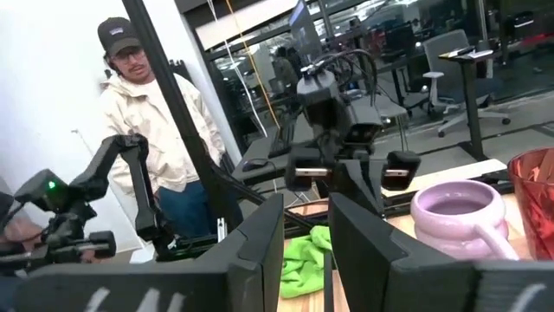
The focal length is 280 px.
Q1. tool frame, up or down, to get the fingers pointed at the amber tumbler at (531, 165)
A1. down

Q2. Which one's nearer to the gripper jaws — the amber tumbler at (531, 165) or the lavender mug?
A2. the lavender mug

